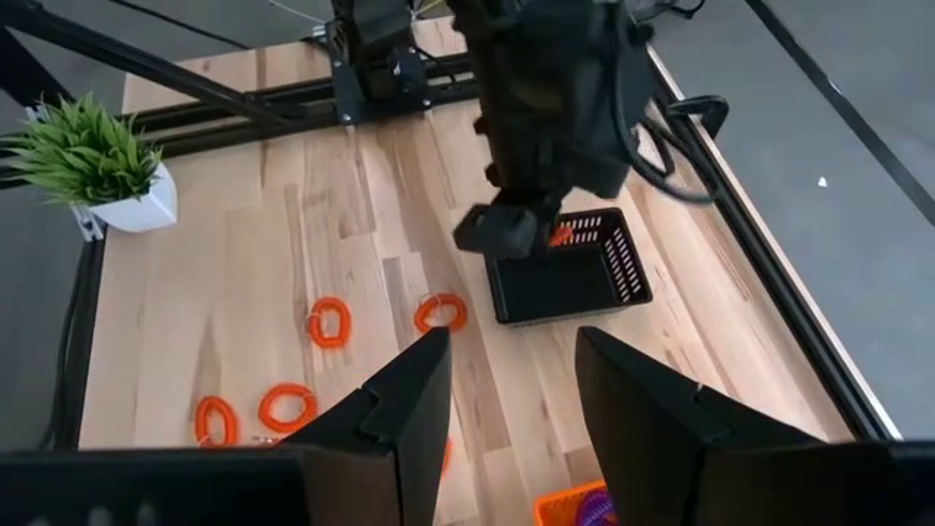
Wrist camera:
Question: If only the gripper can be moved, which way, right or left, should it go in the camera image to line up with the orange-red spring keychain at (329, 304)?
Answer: Left.

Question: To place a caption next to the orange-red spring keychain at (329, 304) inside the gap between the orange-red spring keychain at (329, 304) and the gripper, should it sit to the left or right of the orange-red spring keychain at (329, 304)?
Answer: Right.

